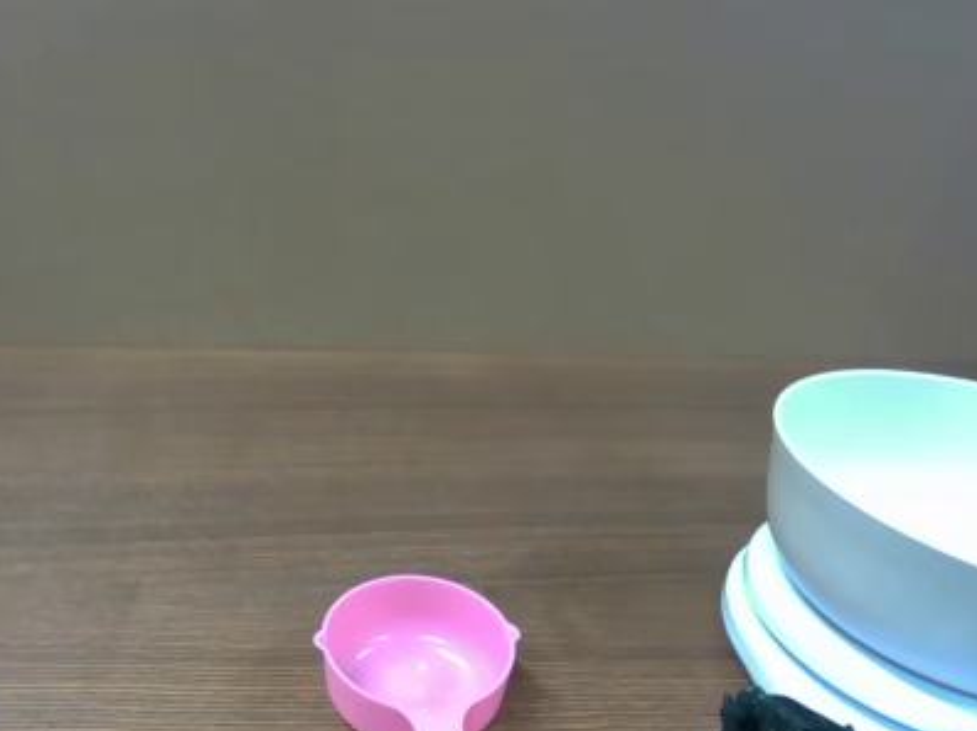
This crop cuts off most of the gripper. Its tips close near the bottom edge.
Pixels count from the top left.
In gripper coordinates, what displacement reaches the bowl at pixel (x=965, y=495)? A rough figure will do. right 0.27 m, down 0.11 m, forward 0.25 m
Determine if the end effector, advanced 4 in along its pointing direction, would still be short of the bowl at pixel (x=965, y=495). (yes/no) yes
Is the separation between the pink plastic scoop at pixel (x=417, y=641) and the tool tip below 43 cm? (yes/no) yes
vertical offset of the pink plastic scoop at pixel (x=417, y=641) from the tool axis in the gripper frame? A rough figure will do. down 0.15 m
